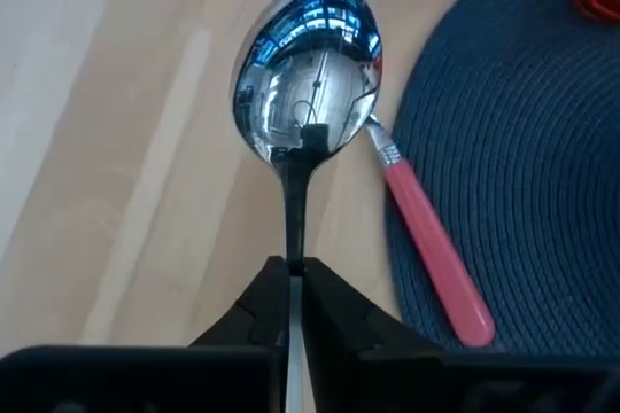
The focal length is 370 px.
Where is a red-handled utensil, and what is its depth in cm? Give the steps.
Position in the image: (431, 248)
Edges: (412, 239), (442, 225)
Size in pixels = √((442 − 412)² + (239 − 225)²) = 33 px
True size ≈ 1.6 cm
Distance from the camera = focal length × true size ÷ size in pixels = 370 × 1.6 ÷ 33 = 17.9 cm
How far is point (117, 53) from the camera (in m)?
0.192
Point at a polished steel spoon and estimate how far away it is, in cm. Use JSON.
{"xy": [309, 75], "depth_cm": 10.0}
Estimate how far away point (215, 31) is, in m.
0.199
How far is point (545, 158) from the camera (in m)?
0.199
